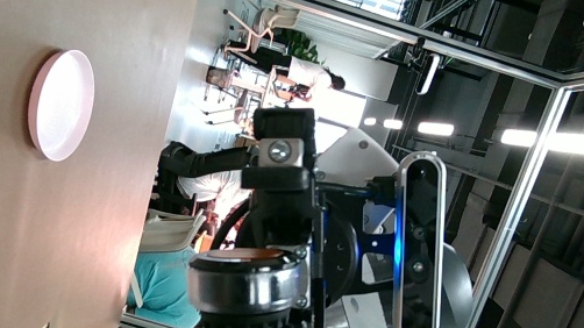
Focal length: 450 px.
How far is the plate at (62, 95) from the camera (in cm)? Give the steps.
Physical size ≈ 17.5 cm
Opposite edges: (50, 158), (71, 50)
Apparent size = √((71 - 50)² + (158 - 50)²) = 110 px
Depth = focal length · physical size / apparent size = 450 · 17.5 / 110 = 71.6 cm
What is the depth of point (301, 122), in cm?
19.5
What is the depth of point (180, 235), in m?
2.053
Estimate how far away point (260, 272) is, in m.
0.126
